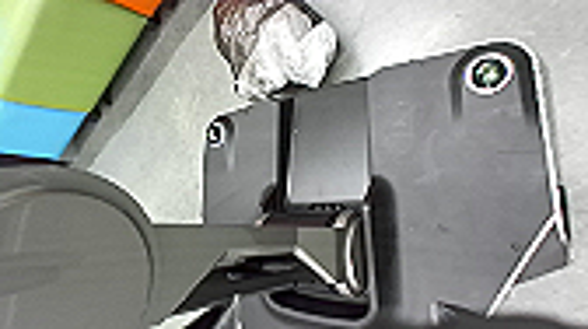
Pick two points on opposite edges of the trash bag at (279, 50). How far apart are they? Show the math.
Actual size ≈ 29.5 cm
Edges: (222, 50), (334, 50)
Size in the image = 334 - 222 = 112 px
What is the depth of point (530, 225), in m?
0.386
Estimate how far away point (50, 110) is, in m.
1.394
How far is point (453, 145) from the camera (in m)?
0.448
